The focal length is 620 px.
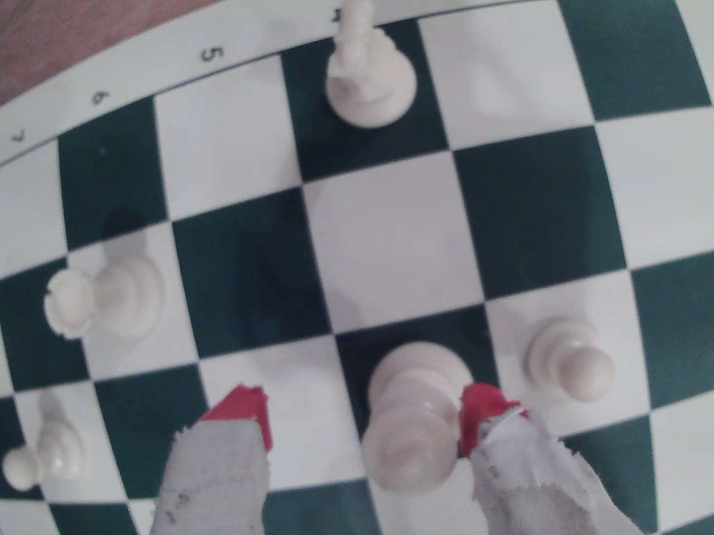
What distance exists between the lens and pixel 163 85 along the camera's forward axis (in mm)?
157

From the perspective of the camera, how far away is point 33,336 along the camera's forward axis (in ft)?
0.53

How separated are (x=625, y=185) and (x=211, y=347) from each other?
0.11 m

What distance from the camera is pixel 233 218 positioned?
15.3cm

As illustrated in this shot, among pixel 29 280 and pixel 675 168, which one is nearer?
pixel 675 168

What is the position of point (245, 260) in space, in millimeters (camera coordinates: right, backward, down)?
(-28, -152, -2)

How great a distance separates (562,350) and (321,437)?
6.3 cm

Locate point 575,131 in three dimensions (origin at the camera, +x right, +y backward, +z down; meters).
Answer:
(0.054, -0.141, -0.034)

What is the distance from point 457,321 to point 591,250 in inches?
1.47

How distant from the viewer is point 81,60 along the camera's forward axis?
0.16 metres

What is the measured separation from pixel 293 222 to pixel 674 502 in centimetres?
12.7

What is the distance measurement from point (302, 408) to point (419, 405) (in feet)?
0.16

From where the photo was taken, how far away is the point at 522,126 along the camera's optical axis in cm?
14.3

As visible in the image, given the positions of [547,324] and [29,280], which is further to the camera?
[29,280]

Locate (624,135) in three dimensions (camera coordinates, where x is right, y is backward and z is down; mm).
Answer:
(67, -139, -34)

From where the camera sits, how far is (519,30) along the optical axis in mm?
143

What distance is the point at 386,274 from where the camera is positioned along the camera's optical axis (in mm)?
148

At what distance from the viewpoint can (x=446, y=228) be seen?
5.73 inches

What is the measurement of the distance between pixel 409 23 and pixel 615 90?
0.184 feet

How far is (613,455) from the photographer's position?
5.47 inches
